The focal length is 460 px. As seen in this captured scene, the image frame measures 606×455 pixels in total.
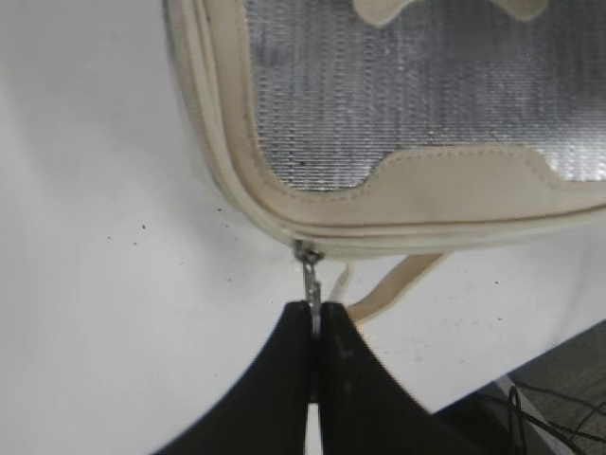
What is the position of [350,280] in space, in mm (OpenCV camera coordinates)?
(33, 48, 326)

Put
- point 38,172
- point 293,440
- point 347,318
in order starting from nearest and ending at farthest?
point 293,440
point 347,318
point 38,172

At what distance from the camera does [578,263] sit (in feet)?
1.143

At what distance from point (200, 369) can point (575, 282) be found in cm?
27.8

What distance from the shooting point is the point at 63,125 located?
299mm

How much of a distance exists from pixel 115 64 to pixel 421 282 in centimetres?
25.3

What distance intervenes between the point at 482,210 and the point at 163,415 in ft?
0.806

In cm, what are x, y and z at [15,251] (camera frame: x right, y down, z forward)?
(-18.2, 2.5, 29.8)

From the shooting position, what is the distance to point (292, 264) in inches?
12.65

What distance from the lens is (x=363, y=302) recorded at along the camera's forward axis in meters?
0.326

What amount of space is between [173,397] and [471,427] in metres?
0.404

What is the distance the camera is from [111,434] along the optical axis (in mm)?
310

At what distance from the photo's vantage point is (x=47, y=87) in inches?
11.70

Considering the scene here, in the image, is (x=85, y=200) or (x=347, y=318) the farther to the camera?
(x=85, y=200)

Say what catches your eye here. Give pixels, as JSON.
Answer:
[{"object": "cream zipper track", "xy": [285, 222]}]

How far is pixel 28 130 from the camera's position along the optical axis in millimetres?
297

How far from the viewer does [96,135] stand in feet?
0.991

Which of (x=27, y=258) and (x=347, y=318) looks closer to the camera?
(x=347, y=318)
